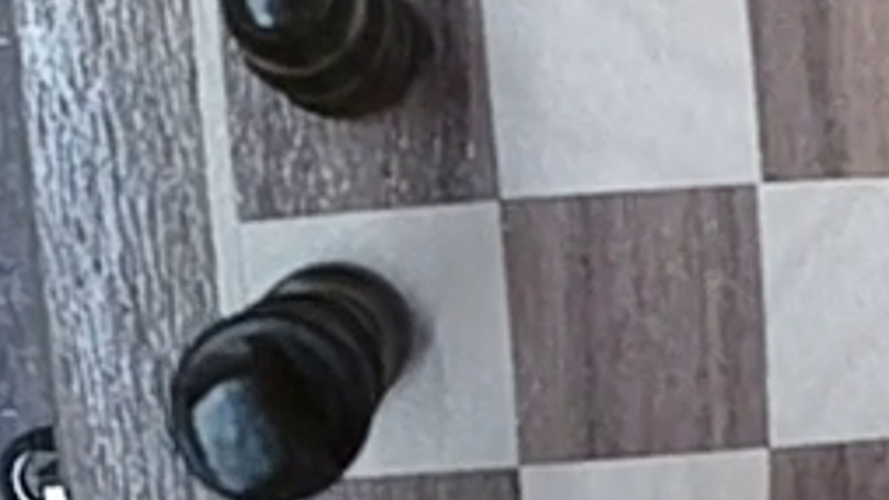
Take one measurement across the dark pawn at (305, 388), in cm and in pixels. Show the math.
True size ≈ 1.5 cm
Edge pixels: (203, 335), (370, 423)
Size in pixels = √((370 - 203)² + (423 - 335)²) = 189 px
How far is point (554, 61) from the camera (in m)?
0.13
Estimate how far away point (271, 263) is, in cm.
13.5
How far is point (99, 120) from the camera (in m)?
0.13
